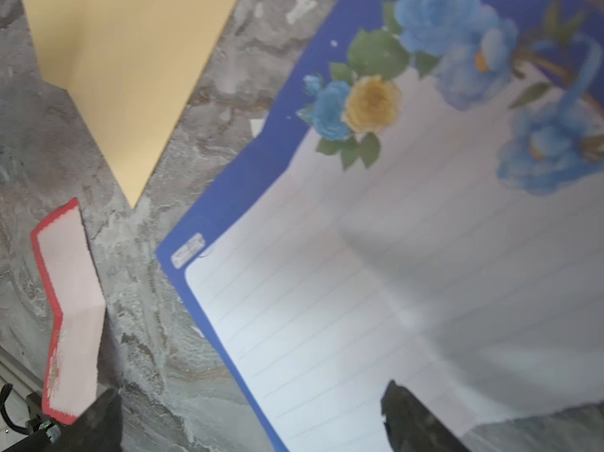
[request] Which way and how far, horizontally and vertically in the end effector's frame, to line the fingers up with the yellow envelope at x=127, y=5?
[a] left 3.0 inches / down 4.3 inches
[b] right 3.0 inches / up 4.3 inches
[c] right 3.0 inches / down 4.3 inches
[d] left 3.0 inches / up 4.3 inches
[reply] [d]
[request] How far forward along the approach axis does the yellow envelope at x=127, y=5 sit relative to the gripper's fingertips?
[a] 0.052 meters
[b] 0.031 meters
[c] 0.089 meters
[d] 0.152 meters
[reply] [d]
